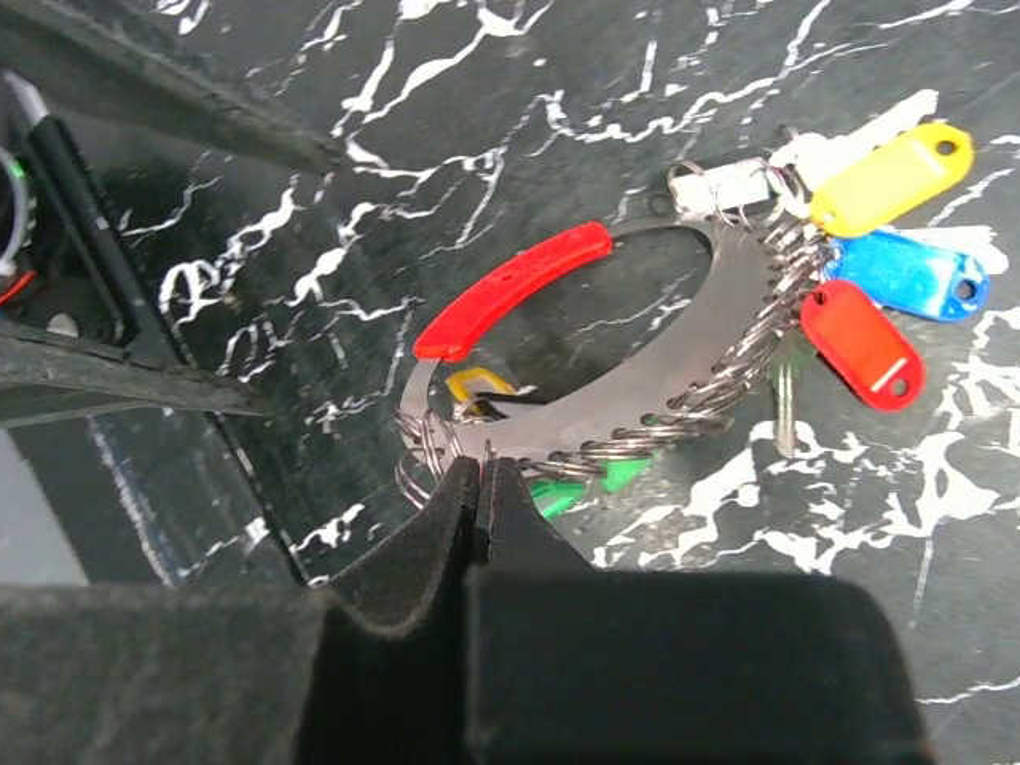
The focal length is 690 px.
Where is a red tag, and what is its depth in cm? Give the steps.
Pixel: (858, 341)
Edges: (812, 291), (912, 401)
Apparent span = √((912 − 812)² + (401 − 291)²) = 149 px
Physical span ≈ 4.7 cm
Depth = focal length × physical span ÷ apparent span = 690 × 4.7 ÷ 149 = 21.8 cm
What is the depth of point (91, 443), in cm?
35.3
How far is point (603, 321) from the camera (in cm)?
25.4
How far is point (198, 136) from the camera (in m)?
0.144
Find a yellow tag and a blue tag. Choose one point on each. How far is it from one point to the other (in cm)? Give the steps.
Yellow tag: pixel (918, 163), depth ≈ 20.5 cm
Blue tag: pixel (923, 279), depth ≈ 20.5 cm
Gap in the image plane ≈ 3.5 cm
Depth gap = 20.5 − 20.5 = 0.0 cm
Distance = √(gap in the image plane² + depth gap²) = √(3.5² + 0.0²) = 3.5 cm
